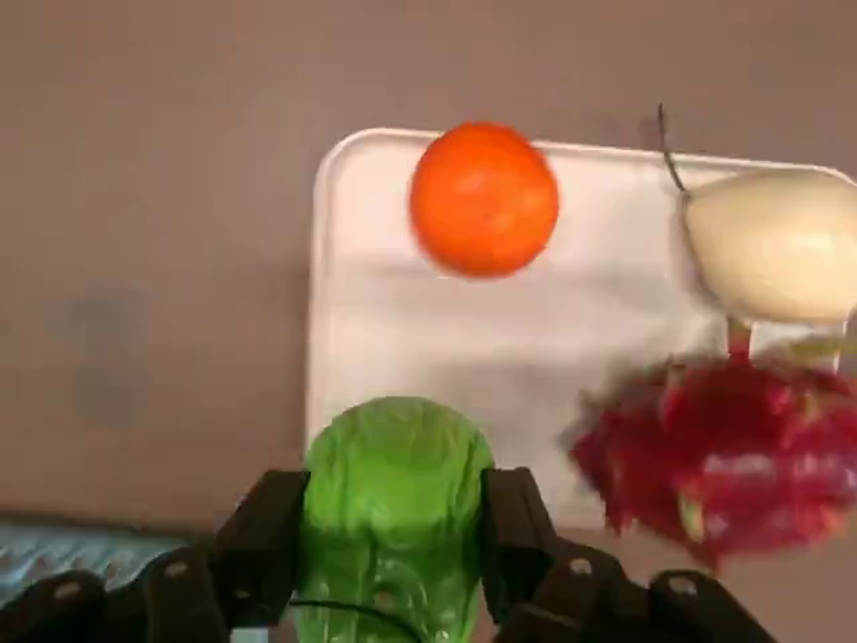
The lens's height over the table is 0.300 m.
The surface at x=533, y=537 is 0.201 m above the table.
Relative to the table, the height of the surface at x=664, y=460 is 0.073 m.
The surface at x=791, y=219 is 0.059 m above the table.
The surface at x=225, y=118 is 0.000 m above the table.
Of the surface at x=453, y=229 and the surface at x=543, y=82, the surface at x=543, y=82 is lower.
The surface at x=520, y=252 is 0.064 m above the table.
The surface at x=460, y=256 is 0.063 m above the table.
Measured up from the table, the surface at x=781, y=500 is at 0.088 m.
